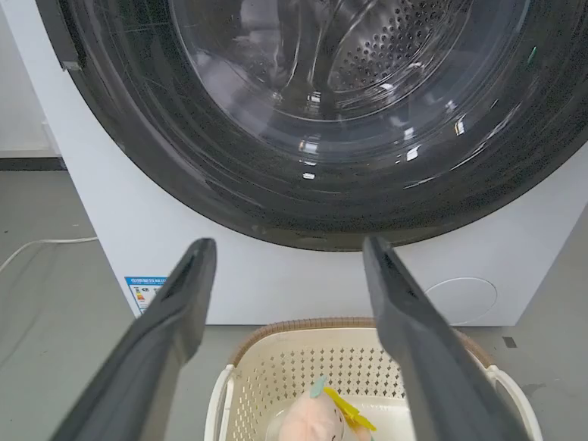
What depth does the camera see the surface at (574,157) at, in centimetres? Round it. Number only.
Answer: 39
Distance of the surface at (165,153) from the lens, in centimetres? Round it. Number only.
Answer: 37
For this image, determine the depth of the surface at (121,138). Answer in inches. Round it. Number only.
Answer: 14
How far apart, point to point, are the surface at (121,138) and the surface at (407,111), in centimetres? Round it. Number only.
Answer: 29
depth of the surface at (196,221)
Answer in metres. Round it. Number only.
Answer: 0.46
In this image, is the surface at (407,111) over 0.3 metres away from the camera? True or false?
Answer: true
